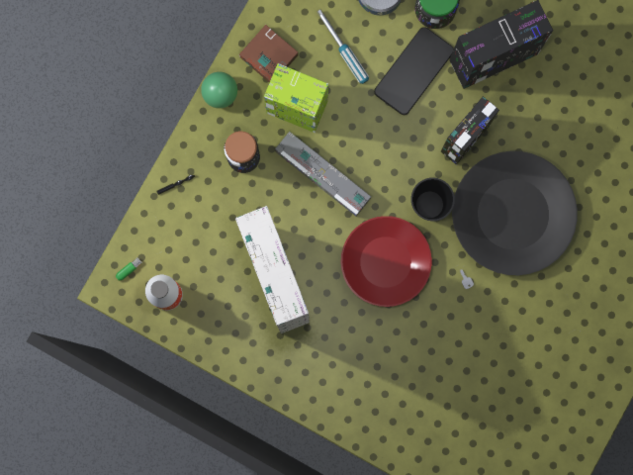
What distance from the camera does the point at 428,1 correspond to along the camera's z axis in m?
2.91

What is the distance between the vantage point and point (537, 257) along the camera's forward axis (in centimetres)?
295.1

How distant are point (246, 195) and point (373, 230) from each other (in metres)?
0.24

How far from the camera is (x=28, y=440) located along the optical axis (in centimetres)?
366.6

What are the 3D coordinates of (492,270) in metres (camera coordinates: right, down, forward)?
(0.318, 0.060, 2.939)

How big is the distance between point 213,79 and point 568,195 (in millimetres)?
678

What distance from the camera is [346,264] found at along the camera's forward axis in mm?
2945

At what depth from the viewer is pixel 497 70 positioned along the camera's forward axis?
296.3cm

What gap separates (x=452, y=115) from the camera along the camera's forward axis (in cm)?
299.2

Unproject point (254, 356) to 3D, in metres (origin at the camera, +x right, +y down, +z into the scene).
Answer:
(-0.112, 0.216, 2.946)

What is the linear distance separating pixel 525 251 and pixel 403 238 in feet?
0.74

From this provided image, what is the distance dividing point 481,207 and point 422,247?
133mm

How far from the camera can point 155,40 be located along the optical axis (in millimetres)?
3760

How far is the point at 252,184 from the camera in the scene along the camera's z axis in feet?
9.77
